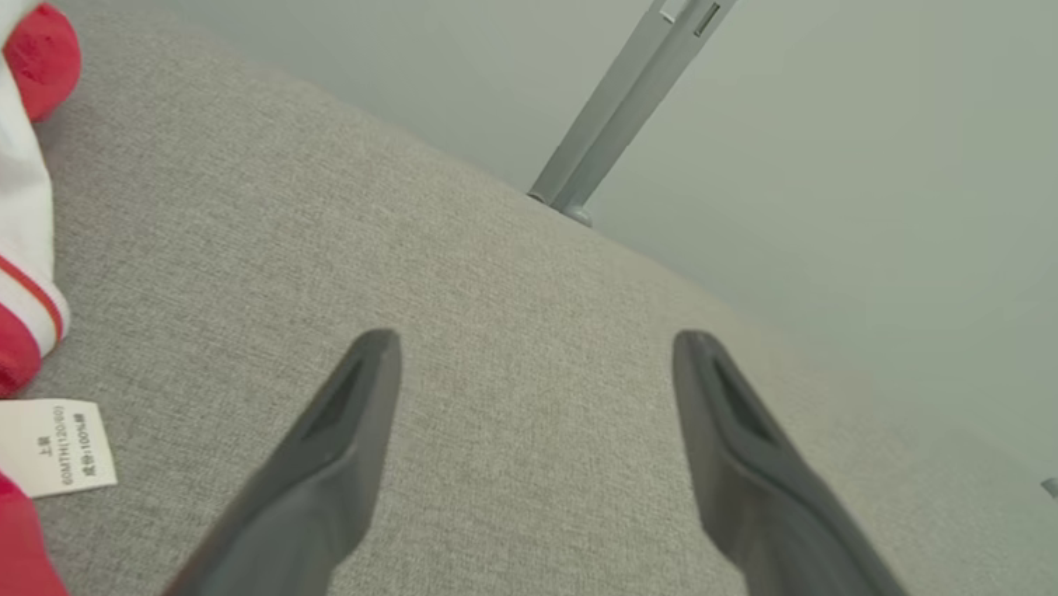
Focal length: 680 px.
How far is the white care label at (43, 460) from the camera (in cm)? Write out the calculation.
Real size ≈ 2.5 cm
Edges: (42, 398), (45, 496)
Size in the image = sqrt((45 - 42)^2 + (496 - 398)^2) = 98 px
Depth = focal length * real size / size in the image = 680 * 2.5 / 98 = 17.3 cm
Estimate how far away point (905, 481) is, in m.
0.421
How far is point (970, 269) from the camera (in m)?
0.791
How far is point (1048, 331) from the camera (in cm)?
86.0
